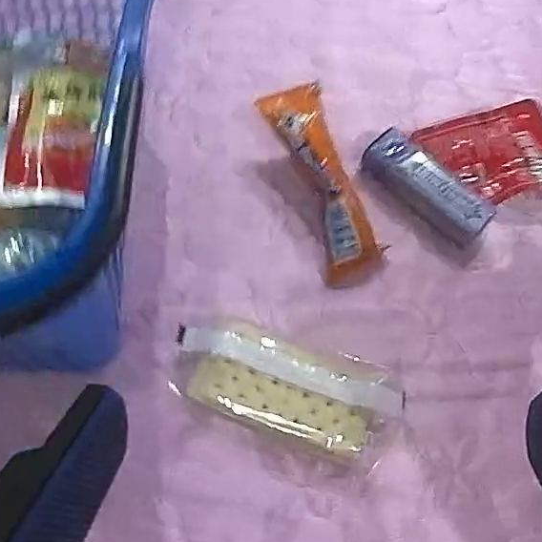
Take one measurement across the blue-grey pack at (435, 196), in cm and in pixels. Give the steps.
Actual size ~ 7.8 cm
Endpoints: (371, 143), (482, 234)
Size in the image = sqrt((482 - 371)**2 + (234 - 143)**2) = 144 px
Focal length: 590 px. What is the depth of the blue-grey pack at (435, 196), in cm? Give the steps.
Distance from the camera = focal length * actual size / size in the image = 590 * 7.8 / 144 = 32.0 cm
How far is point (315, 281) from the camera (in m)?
0.29
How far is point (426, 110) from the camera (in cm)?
36.6
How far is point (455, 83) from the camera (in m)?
0.38
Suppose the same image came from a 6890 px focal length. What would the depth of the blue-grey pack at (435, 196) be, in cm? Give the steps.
Distance from the camera = focal length * actual size / size in the image = 6890 * 7.8 / 144 = 373.2 cm
